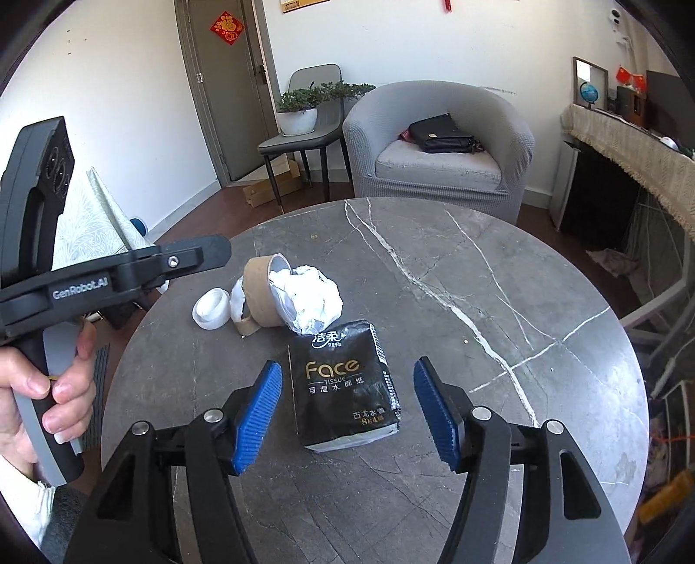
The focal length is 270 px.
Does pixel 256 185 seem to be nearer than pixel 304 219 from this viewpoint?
No

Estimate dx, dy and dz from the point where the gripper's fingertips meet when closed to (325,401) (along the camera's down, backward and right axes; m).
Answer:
(0.020, -0.002, -0.012)

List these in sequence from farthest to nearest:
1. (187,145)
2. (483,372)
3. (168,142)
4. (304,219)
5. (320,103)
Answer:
(187,145) → (168,142) → (320,103) → (304,219) → (483,372)

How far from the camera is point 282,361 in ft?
0.593

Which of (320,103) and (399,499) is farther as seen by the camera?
(320,103)

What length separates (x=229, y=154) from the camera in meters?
2.031

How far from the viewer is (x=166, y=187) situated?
1609 millimetres

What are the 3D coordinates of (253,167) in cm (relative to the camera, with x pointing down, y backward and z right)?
(-123.8, -232.1, -93.3)

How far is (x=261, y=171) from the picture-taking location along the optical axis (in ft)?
7.341

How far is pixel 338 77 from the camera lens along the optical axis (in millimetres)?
1125

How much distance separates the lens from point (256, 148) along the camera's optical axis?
2260 millimetres

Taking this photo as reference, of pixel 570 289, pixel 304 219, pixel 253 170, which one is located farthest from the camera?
pixel 253 170

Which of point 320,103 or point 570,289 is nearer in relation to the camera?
point 570,289

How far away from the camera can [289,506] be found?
0.357 feet

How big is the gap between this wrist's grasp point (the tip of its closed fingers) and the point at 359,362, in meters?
0.015

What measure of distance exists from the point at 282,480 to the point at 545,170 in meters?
1.714

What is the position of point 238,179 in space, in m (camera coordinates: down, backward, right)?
(-1.073, -2.229, -1.032)

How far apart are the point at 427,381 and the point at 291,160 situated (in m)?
1.907

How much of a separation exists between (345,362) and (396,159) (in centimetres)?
94.5

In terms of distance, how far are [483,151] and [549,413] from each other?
115.3 centimetres

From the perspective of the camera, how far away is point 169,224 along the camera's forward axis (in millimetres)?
1734

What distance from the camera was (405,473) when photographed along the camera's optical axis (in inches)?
4.62

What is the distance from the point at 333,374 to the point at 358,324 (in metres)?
0.037

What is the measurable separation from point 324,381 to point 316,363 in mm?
12

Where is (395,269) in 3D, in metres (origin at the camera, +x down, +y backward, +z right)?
(-0.021, -0.234, 0.043)

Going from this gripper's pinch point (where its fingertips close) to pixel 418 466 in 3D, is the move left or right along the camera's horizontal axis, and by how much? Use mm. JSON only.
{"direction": "right", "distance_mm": 38}

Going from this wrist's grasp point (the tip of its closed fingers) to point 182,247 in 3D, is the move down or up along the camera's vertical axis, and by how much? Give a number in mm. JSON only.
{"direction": "up", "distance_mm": 59}
